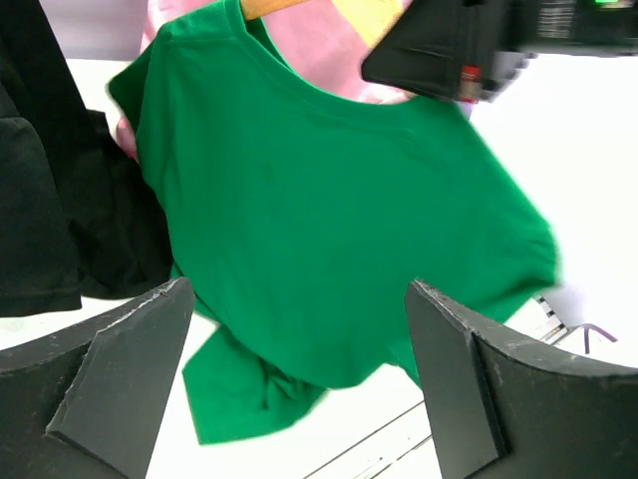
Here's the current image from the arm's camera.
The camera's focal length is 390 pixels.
**Question:** depth of the point at <278, 37>
Report lengths in mm. Reply in plain English.
**Answer:** It's 485 mm away.

**Question:** If I drew a straight line from the point at <90, 344> to the point at <634, 294>, how long would it be in mm? Reply in plain English.
**Answer:** I get 859 mm.

**Question:** Report the depth difference of the point at <634, 294> with respect to the point at <146, 387>. Report lengths in mm. Reply in plain English.
**Answer:** Just about 569 mm.

**Question:** What is the direct line distance between the point at <146, 387> and the point at <450, 326> in mm? Reply in plain English.
**Answer:** Roughly 86 mm.

